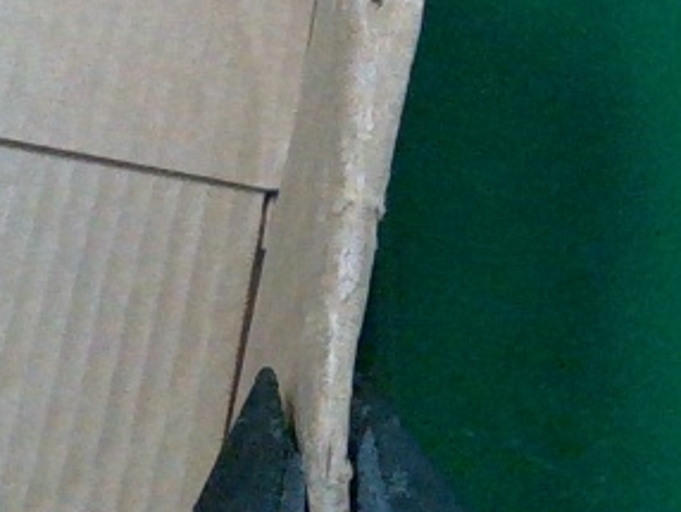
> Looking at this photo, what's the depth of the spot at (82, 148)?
26.0 centimetres
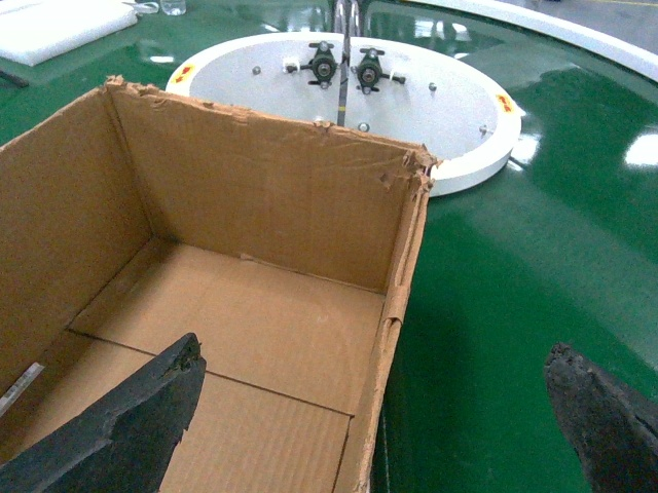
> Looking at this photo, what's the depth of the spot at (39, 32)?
85.5 centimetres
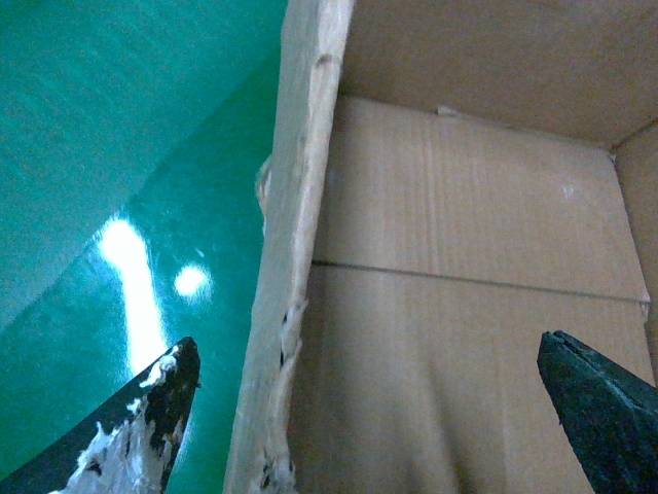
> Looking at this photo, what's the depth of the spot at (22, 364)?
23.1 centimetres
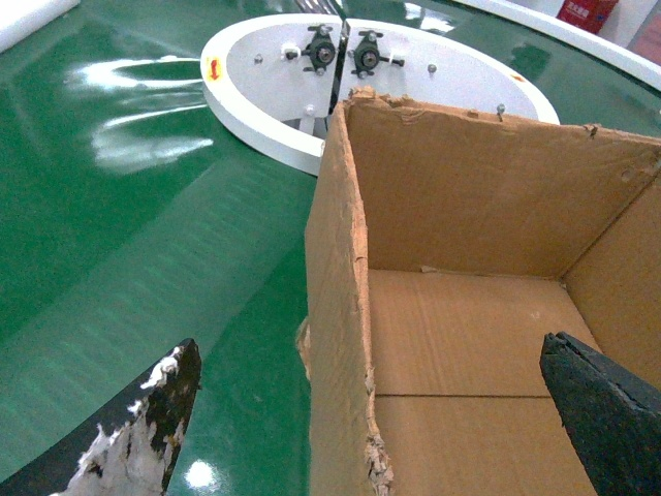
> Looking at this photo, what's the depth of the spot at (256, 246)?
46.2 centimetres
